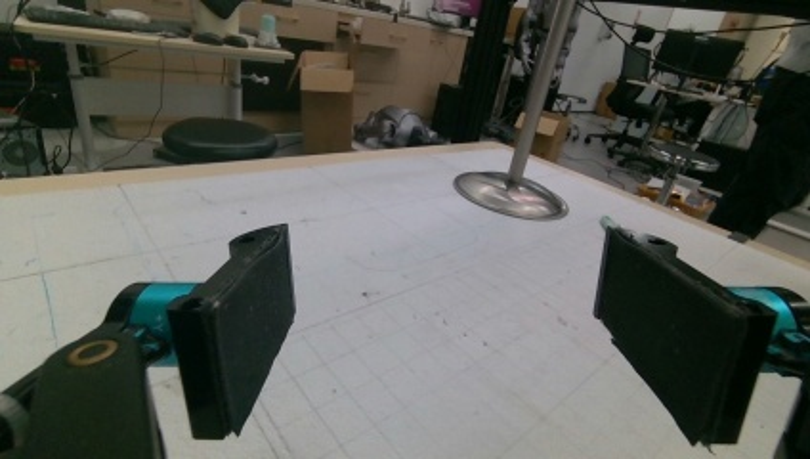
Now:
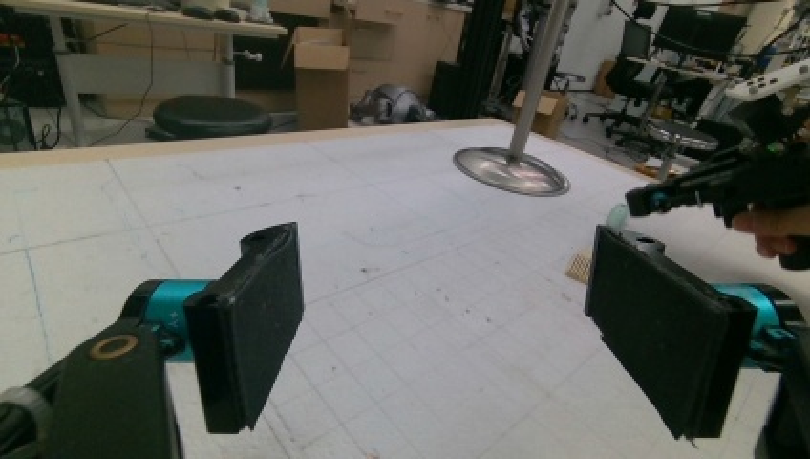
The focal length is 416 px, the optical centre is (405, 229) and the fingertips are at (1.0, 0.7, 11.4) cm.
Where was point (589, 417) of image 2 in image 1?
[582, 441]
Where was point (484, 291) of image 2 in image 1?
[481, 315]
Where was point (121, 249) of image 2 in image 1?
[132, 273]
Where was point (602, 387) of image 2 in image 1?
[596, 411]
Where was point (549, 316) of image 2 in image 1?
[544, 340]
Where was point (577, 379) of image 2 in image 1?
[571, 403]
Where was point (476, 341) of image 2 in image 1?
[473, 364]
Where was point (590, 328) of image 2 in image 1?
[586, 351]
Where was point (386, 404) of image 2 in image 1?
[385, 426]
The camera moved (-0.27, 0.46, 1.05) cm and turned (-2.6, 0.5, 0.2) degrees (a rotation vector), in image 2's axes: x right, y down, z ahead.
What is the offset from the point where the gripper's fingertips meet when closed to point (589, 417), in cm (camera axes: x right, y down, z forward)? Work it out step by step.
Same point in image 1: (582, 441)
Lens distortion: small
With the camera's turn undone = (582, 441) rotated by (2.6, -0.5, -0.2) degrees = (575, 416)
Disparity in x = 575 - 589 = -14 px
Pixels from centre = 575 - 405 = 170 px
Depth = (focal length · move right - pixels from centre · move ahead) / disparity = (416 · (-0.27) - 170 · 1.05) / (-14) = (-112.32 - 178.5) / (-14) = -290.82 / (-14) = 20.8 cm
Right of the camera ≈ 9.2 cm
Down from the camera ≈ 9.5 cm
Offset = (right, down, depth) - fingertips = (9.2, 9.5, 20.8) - (1.0, 0.7, 11.4) = (8.2, 8.8, 9.4) cm
Would the fingertips close on that exact spot? no
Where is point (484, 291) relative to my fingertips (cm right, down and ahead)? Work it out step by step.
Same point in image 1: (481, 315)
Lens distortion: small
With the camera's turn undone = (481, 315) rotated by (2.6, -0.5, -0.2) degrees = (477, 295)
Disparity in x = 477 - 484 = -7 px, too small to triangulate
Estimated depth ≈ 29.2 cm
Right of the camera = (x - centre x) · depth / focal length = (484 - 405) · 29.2 / 416 = 5.5 cm
Down from the camera = (y - centre y) · depth / focal length = (291 - 229) · 29.2 / 416 = 4.4 cm
Offset = (right, down, depth) - fingertips = (5.5, 4.4, 29.2) - (1.0, 0.7, 11.4) = (4.5, 3.7, 17.8) cm
Would the fingertips close on that exact spot? no
